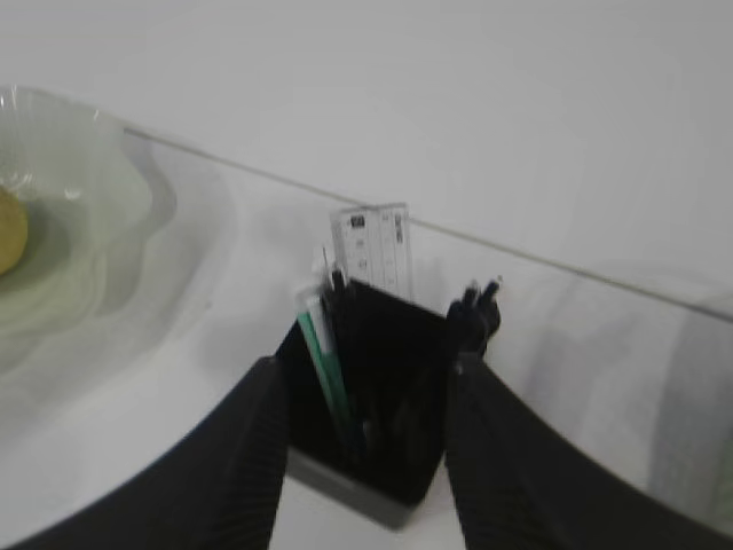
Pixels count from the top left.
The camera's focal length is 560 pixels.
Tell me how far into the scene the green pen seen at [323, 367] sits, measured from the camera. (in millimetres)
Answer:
239mm, roughly.
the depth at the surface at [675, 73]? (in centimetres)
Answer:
Looks like 45.1cm.
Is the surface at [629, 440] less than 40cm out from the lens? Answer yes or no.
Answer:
Yes.
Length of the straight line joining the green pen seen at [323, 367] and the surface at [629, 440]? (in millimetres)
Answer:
Around 178mm.
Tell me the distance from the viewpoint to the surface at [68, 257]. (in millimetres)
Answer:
364mm or so.
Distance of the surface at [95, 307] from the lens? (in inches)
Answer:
Roughly 13.6in from the viewpoint.
